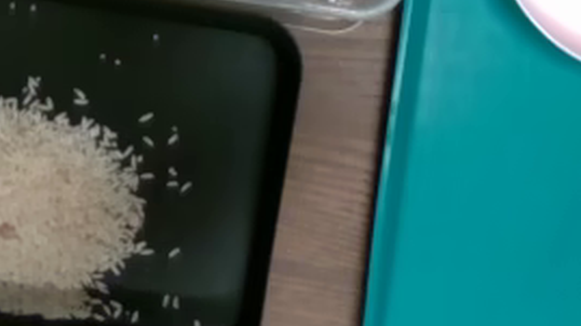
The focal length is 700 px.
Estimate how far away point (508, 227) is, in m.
0.40
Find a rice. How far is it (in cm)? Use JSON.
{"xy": [24, 240], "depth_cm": 37.0}
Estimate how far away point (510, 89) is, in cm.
39.4
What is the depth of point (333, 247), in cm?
39.2
